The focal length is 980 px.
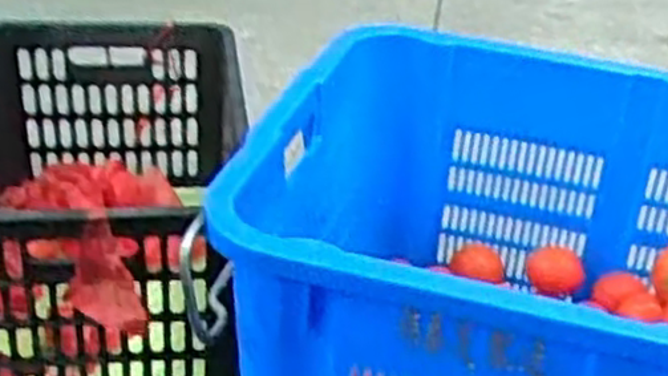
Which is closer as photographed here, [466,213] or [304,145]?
[304,145]

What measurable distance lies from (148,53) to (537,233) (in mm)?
618

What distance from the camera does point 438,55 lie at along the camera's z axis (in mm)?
1085

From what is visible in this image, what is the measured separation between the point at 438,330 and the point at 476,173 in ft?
1.448

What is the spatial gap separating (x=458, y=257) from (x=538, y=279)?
101mm

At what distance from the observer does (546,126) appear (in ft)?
3.616

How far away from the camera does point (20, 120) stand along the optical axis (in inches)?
55.43

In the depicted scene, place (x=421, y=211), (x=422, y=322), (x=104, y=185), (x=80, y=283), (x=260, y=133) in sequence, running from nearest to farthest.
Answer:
(x=422, y=322), (x=260, y=133), (x=80, y=283), (x=421, y=211), (x=104, y=185)

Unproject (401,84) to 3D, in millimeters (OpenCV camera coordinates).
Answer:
(75, -114, 1075)

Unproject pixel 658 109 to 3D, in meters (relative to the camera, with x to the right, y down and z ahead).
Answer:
(0.356, -0.086, 1.056)

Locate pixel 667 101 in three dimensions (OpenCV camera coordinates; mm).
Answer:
(363, -94, 1047)

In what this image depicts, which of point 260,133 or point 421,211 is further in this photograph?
point 421,211

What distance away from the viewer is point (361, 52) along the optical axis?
103.2cm

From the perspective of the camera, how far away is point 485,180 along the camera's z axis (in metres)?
1.158

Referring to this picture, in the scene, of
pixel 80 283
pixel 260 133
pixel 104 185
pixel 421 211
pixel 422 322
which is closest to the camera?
pixel 422 322

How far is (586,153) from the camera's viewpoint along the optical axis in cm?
110.8

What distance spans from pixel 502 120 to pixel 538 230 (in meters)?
0.151

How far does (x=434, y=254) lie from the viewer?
1.213 metres

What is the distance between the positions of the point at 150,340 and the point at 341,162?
282 mm

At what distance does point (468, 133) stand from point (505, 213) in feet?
0.377

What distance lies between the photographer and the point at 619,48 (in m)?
2.249

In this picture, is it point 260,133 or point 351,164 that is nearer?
point 260,133

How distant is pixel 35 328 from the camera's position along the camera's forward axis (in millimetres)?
1032
